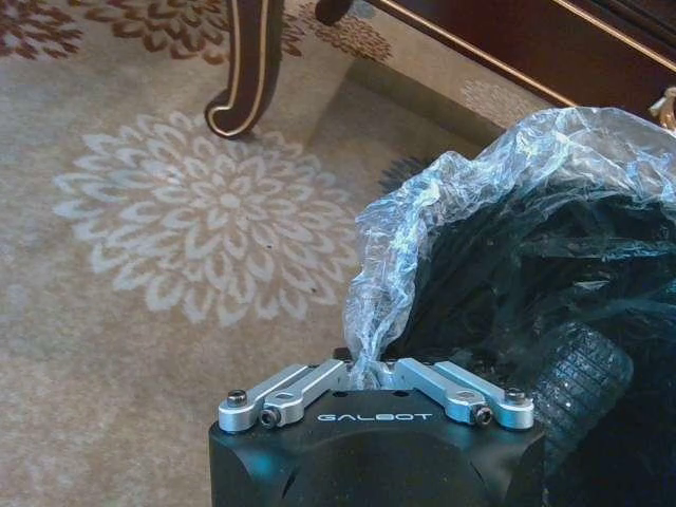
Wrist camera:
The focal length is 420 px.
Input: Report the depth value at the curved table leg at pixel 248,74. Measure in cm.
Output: approx. 64.4 cm
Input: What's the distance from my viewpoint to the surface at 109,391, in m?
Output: approx. 0.424 m
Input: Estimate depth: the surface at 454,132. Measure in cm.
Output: approx. 109.2 cm
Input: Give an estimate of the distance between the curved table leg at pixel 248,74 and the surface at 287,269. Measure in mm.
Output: approx. 312 mm
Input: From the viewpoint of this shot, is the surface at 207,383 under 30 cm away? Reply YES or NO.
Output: NO
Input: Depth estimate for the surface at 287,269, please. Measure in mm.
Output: approx. 608 mm
